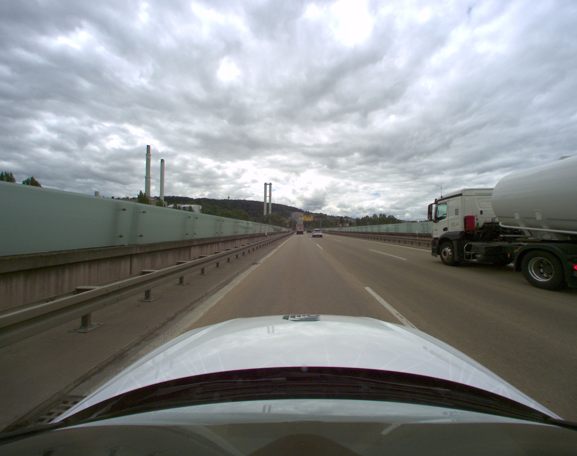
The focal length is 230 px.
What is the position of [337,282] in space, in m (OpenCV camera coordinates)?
(1.43, 1.54, 6.47)

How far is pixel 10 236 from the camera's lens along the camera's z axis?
3.39m

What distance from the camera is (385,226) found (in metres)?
29.0

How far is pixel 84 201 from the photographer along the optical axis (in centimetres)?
443

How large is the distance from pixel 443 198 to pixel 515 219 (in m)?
3.19

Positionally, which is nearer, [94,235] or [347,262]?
[94,235]

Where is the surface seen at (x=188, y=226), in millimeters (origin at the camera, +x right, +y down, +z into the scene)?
(-3579, -52, 8399)

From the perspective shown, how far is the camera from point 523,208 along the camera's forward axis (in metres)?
6.20

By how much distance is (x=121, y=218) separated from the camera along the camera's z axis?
5.37 metres

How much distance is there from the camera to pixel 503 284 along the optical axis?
5.88 m

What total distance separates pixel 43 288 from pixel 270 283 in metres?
4.48

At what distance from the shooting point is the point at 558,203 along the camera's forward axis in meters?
5.27

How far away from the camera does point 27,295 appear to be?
3586 mm

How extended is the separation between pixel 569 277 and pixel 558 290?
43 cm

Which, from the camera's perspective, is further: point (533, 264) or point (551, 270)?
point (533, 264)

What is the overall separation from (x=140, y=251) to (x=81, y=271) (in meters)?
1.42

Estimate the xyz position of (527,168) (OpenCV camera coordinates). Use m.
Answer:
(7.29, -1.79, 6.63)

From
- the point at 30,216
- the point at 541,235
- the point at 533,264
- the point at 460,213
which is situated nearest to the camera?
the point at 30,216

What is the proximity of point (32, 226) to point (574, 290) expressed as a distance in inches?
408

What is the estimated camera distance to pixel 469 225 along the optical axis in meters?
7.99

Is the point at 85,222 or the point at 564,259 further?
the point at 564,259

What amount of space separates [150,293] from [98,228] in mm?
1624

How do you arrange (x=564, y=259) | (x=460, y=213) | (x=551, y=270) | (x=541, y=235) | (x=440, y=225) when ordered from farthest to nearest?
(x=440, y=225), (x=460, y=213), (x=541, y=235), (x=551, y=270), (x=564, y=259)
